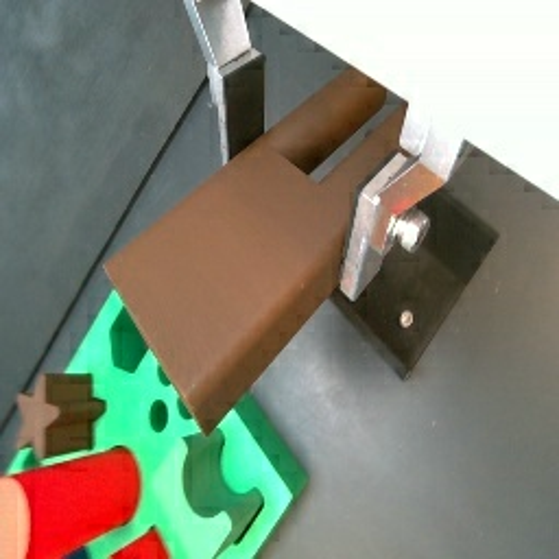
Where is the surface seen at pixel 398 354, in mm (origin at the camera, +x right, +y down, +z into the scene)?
(105, 46, 285)

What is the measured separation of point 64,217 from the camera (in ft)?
1.307

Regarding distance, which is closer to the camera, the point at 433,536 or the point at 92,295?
the point at 433,536

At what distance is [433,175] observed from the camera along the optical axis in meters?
0.103

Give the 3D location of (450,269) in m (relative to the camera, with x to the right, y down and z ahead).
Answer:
(0.146, -0.008, 0.279)

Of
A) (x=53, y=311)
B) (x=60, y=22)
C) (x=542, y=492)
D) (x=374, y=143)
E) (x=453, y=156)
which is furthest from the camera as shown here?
(x=53, y=311)

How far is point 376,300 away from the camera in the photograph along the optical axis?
29.8cm

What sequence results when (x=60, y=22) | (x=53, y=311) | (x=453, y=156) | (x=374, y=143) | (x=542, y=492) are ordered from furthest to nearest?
(x=53, y=311)
(x=60, y=22)
(x=542, y=492)
(x=374, y=143)
(x=453, y=156)

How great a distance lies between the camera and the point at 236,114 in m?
0.153

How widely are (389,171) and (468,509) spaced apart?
242 millimetres

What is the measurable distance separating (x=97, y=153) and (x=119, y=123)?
3.7 cm

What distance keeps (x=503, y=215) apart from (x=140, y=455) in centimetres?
35.0

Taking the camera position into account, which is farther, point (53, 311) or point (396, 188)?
point (53, 311)

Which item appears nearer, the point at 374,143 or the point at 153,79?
the point at 374,143

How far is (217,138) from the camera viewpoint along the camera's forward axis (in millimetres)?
392

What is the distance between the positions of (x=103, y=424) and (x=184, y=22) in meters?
0.333

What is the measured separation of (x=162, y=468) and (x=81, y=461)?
0.267ft

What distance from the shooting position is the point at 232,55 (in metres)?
0.144

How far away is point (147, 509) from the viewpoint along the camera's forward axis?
0.299 meters

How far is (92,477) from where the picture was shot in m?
0.266

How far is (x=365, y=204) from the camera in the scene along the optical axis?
0.109m

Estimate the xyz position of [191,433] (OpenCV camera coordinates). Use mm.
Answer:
(-71, 98, 295)

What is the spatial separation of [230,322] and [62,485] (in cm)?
21.2
